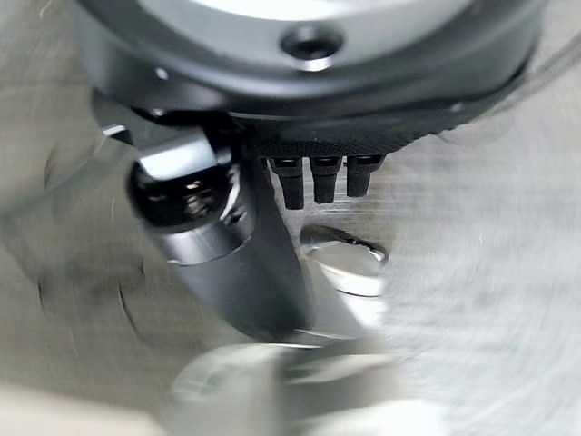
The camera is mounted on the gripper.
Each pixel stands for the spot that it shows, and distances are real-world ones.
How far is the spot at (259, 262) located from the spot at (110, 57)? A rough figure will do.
2 in

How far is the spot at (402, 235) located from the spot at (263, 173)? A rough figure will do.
22 in

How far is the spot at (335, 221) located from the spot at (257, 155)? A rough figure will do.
20 in

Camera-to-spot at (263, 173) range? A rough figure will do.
3 in

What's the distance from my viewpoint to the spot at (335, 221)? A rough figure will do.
22 in

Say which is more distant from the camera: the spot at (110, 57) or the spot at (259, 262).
The spot at (259, 262)

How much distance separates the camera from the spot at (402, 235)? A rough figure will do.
22 in

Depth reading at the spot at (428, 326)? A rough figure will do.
22 in

